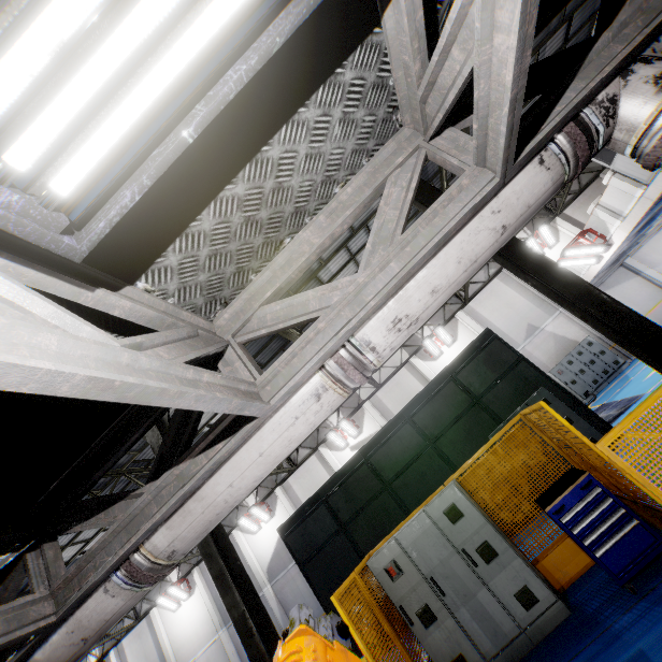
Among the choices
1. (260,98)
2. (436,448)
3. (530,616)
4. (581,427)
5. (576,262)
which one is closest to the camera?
(260,98)

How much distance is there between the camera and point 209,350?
201 centimetres

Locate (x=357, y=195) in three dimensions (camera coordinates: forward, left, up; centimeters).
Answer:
(237, -18, 94)

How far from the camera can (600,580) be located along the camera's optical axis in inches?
198

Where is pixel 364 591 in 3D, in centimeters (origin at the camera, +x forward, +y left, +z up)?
(560, -55, -422)

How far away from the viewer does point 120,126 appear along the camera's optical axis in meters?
1.09

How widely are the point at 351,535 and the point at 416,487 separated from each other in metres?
2.63

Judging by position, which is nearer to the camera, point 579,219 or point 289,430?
point 289,430

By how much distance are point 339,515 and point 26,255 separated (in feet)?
39.4

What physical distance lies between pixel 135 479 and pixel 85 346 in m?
13.4

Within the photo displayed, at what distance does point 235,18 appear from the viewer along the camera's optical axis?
1.12m

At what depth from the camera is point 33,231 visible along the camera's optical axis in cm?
111

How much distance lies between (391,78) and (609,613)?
21.0 feet

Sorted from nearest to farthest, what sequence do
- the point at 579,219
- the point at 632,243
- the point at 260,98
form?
the point at 260,98 < the point at 632,243 < the point at 579,219

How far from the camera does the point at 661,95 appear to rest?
1.96 m

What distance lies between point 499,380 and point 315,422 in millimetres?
10082

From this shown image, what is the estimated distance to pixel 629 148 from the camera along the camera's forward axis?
2188mm

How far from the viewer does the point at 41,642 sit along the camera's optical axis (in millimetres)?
2338

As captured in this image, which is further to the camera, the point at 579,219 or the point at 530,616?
the point at 579,219

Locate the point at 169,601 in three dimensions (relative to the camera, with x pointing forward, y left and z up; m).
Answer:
(22.35, 10.46, -17.47)

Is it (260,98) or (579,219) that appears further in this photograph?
(579,219)

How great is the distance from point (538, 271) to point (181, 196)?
20.1ft

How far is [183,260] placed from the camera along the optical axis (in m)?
1.98
